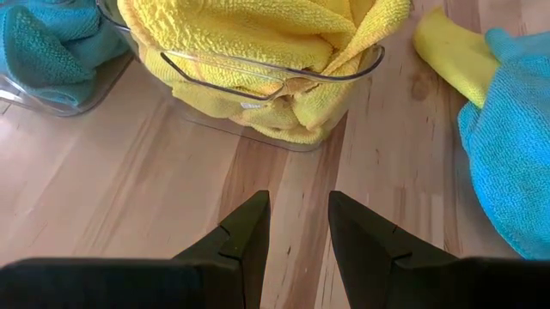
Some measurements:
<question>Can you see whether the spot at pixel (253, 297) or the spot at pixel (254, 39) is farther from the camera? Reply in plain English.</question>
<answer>The farther one is the spot at pixel (254, 39).</answer>
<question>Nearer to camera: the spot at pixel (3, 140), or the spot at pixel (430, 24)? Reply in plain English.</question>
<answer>The spot at pixel (3, 140) is closest.</answer>
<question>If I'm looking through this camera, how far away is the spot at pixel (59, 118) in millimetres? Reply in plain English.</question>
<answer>240 millimetres, roughly.</answer>
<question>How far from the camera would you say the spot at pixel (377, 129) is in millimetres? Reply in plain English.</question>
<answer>245 millimetres, roughly.</answer>
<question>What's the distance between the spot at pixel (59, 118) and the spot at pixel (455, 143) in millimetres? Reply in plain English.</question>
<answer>Around 346 millimetres.</answer>
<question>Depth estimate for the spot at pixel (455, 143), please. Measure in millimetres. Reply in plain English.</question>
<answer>Roughly 241 millimetres from the viewpoint.</answer>
